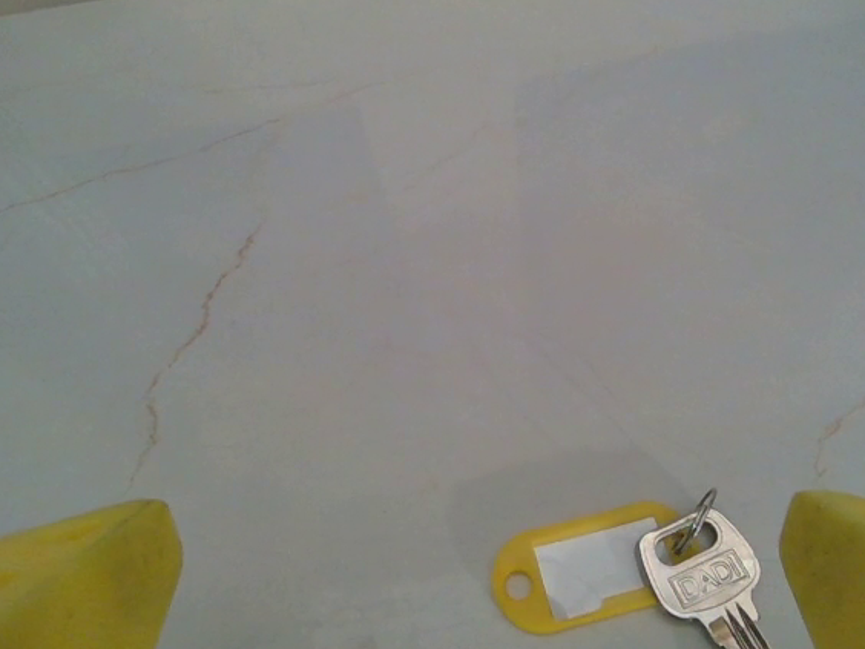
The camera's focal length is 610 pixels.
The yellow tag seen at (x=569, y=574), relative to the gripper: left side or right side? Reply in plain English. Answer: Relative to my fingers, the yellow tag seen at (x=569, y=574) is on my right.
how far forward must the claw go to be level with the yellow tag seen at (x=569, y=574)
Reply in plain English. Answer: The forward distance from the fingertips along the approach axis to the yellow tag seen at (x=569, y=574) is 2.9 cm.
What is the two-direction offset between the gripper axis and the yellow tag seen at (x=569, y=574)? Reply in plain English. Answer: To line the gripper up with the yellow tag seen at (x=569, y=574) in its own frame, it should move 2.2 cm right and 4.5 cm down.
